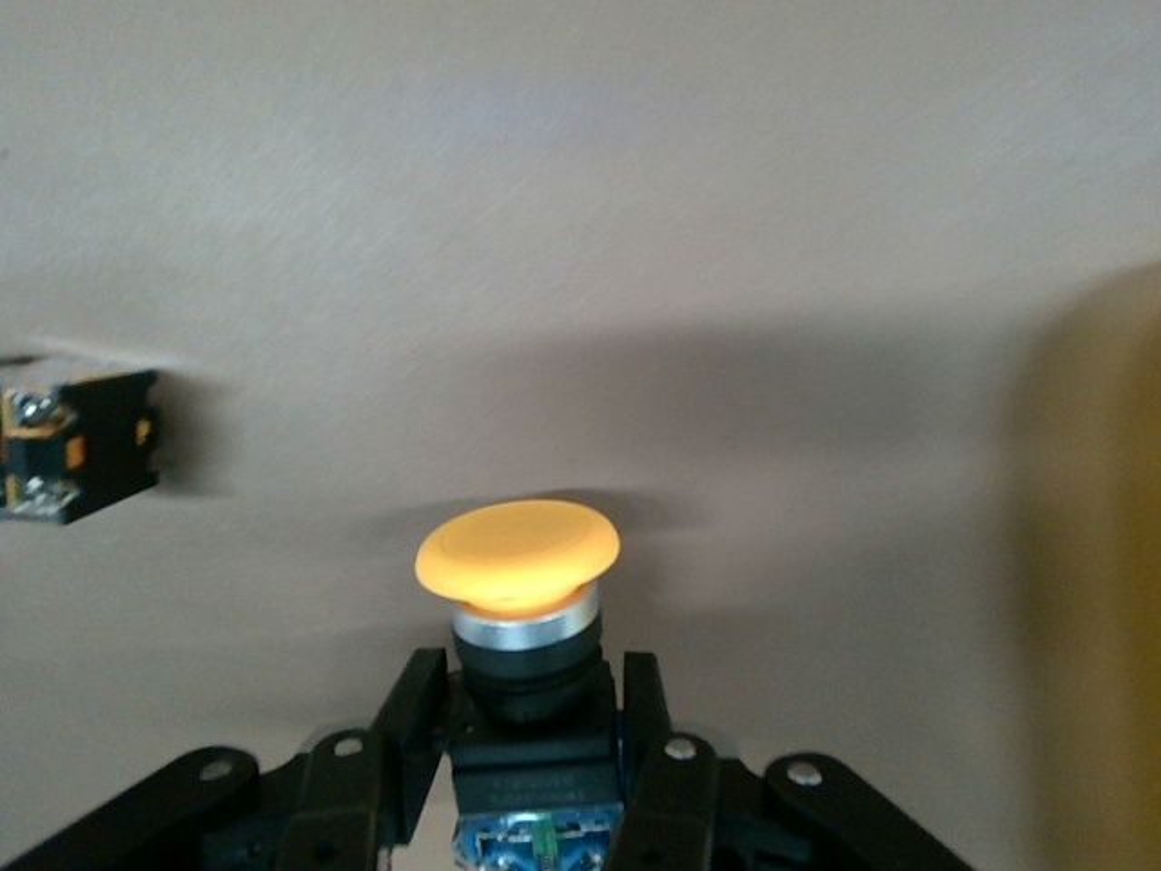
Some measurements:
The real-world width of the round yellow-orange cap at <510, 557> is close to 1.5 inches.
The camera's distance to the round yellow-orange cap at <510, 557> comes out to 5.1 inches.
